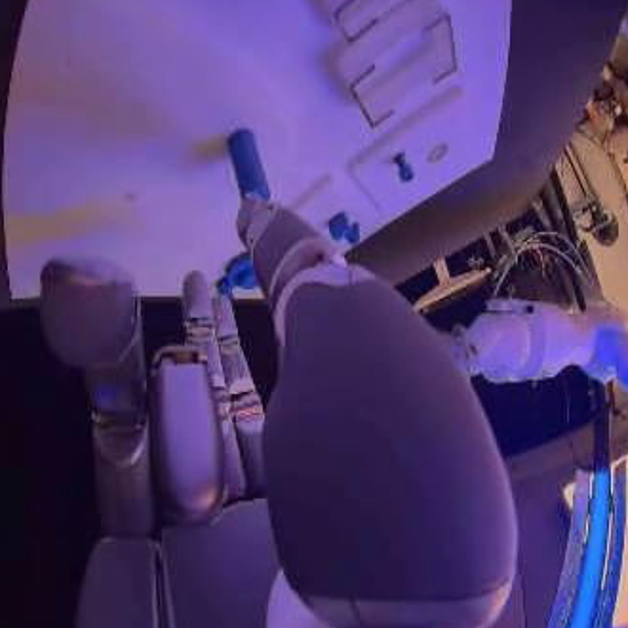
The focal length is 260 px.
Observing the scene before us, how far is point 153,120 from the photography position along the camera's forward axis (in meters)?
0.108

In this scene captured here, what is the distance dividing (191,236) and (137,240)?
0.048 meters

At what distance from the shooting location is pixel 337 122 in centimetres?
17.1

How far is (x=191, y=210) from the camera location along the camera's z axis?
18.3 cm

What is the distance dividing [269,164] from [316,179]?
51mm

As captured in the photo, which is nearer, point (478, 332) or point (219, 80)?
point (219, 80)

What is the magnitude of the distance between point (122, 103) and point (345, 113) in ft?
0.462

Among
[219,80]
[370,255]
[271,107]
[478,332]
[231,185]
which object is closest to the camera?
[219,80]

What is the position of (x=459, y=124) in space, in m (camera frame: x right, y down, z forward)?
(0.143, -0.150, 0.207)

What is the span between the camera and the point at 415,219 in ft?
1.282

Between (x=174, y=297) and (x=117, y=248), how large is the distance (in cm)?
12.5

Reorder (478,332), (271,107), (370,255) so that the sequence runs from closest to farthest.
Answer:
(271,107), (478,332), (370,255)

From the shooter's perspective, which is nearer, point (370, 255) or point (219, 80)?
point (219, 80)

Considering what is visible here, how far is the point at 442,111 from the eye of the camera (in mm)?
184

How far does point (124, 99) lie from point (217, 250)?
163mm

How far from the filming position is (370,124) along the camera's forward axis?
15.6 cm

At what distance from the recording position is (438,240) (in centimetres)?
53.6

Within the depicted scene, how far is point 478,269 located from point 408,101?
166.4 cm

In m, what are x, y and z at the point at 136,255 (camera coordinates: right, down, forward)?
(-0.154, -0.044, 0.190)

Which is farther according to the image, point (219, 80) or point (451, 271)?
point (451, 271)

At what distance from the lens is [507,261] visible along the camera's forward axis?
1228 mm

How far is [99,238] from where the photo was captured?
0.487 feet

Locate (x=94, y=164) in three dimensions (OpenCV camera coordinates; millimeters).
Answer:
(-122, -72, 104)
